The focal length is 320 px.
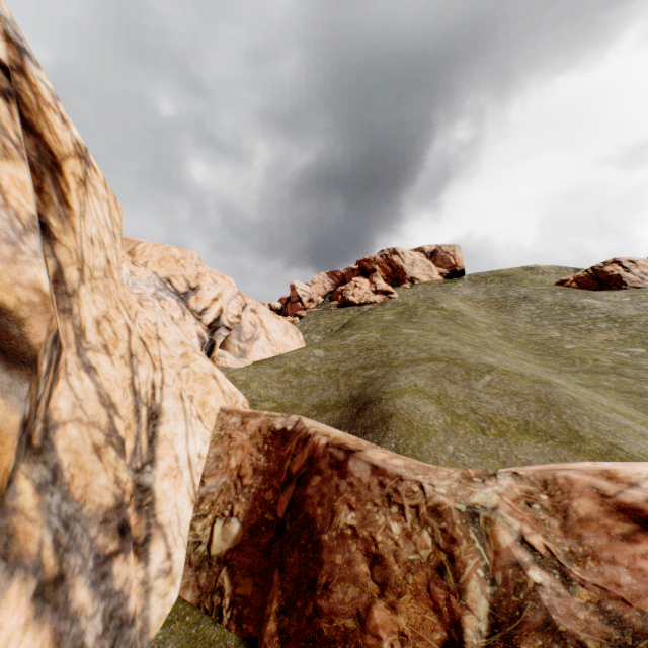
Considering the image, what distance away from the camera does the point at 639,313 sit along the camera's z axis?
2898cm

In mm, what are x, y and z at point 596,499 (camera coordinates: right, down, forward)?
(3981, 2563, 4727)

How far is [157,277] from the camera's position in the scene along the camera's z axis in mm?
16094

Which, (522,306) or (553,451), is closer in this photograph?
(553,451)

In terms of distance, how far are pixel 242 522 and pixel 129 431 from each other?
3.13m

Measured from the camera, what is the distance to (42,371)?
3363 millimetres

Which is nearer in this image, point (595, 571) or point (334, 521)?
point (595, 571)

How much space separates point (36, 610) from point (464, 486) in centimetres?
562

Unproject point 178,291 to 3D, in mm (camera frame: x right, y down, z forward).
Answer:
(-7616, -1725, 16984)

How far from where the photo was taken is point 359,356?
17391mm

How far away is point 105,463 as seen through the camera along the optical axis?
474 centimetres

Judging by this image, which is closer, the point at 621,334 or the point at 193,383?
the point at 193,383

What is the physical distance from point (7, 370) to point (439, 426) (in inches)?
347

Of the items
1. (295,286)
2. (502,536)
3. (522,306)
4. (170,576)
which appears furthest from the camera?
(295,286)

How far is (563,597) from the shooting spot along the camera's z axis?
3.82m

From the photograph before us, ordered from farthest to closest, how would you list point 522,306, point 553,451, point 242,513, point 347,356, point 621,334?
point 522,306 > point 621,334 > point 347,356 > point 553,451 > point 242,513

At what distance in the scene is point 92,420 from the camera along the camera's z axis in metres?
4.79

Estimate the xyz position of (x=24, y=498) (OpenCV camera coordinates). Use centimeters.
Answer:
(-290, 170, 314)

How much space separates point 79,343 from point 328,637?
566 cm

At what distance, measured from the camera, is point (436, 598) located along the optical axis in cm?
429

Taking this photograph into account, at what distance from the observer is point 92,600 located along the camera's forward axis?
11.8ft

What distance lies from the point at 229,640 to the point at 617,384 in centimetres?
1866

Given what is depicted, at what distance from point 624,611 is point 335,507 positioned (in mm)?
3727
